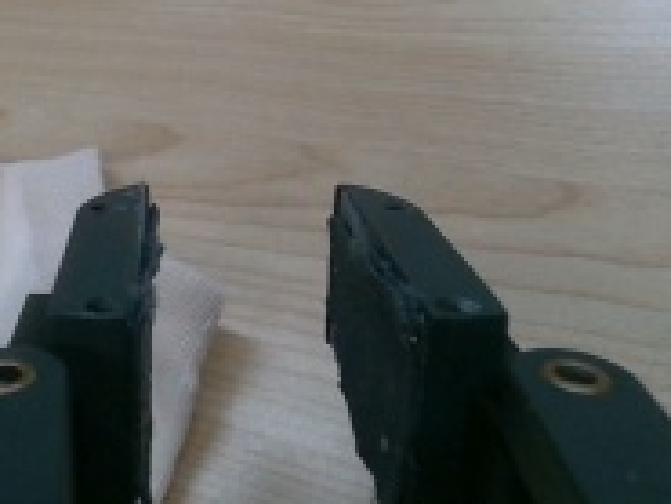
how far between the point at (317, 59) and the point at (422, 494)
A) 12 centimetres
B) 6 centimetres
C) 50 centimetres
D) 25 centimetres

A

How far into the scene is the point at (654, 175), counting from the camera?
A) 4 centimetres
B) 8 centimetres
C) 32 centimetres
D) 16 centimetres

D

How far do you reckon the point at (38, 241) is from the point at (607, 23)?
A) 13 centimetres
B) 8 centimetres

A

